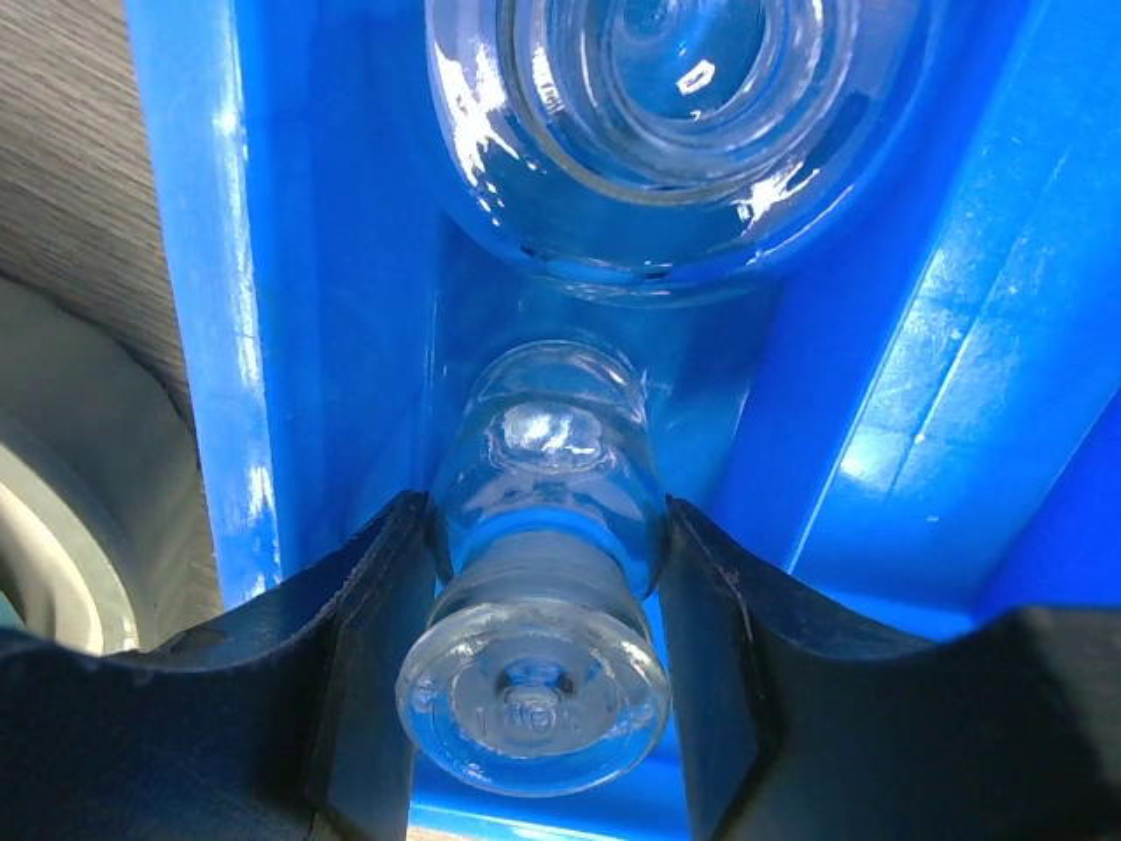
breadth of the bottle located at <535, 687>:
3.9 cm
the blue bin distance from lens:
17.7 cm
